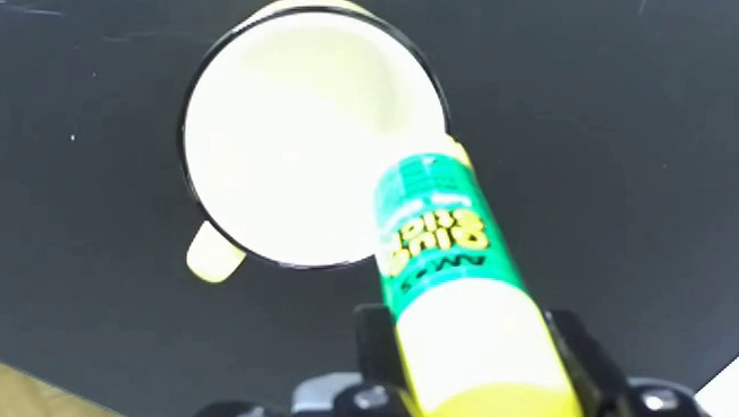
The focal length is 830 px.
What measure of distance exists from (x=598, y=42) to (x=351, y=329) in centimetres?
17.8

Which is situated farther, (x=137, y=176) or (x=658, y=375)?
(x=658, y=375)

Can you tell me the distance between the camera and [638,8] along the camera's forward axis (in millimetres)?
373

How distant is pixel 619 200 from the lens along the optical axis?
404 mm

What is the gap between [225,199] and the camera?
299 millimetres

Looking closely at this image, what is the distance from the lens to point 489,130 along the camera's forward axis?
38.7 cm

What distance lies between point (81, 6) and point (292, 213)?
0.455ft

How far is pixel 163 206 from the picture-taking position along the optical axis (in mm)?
388

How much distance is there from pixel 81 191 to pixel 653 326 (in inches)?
11.50

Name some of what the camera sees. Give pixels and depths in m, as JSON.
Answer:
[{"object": "glue stick", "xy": [462, 310], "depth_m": 0.152}]

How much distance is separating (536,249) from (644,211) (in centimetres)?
5.4

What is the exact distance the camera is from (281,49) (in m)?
0.28

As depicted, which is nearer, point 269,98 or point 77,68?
point 269,98

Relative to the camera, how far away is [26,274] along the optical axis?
1.295 ft

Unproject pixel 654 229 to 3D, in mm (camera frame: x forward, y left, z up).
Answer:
(411, -138, -11)

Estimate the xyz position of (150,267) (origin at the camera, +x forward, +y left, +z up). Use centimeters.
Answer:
(39.8, 10.7, -2.9)

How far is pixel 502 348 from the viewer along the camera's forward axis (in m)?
0.14

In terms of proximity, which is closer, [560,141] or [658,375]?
[560,141]
